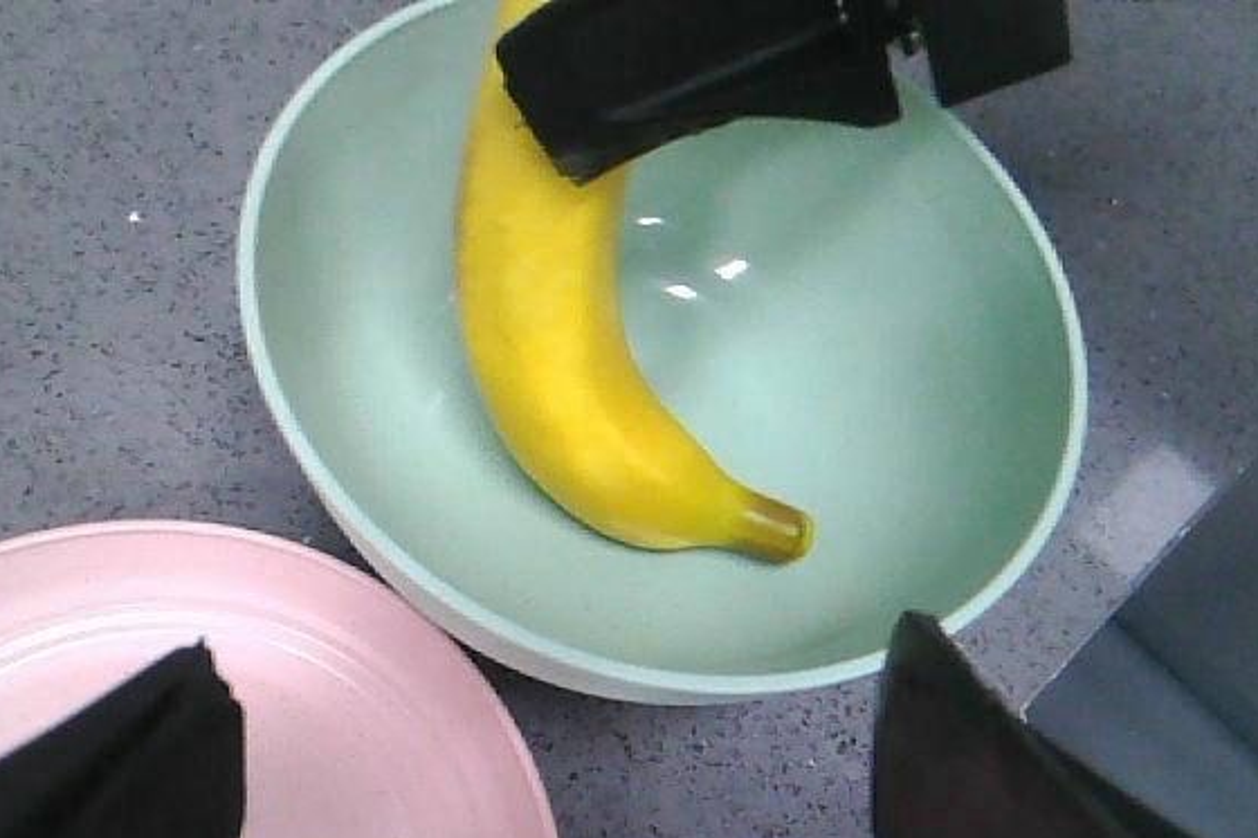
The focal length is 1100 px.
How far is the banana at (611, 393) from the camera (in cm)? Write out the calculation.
Real span ≈ 12.1 cm
Opposite edges: (472, 125), (690, 545)
Apparent span = √((690 − 472)² + (545 − 125)²) = 473 px
Distance from the camera = focal length × real span ÷ apparent span = 1100 × 12.1 ÷ 473 = 28.1 cm
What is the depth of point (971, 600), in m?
0.222
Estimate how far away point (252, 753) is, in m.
0.275
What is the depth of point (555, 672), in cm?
22.7
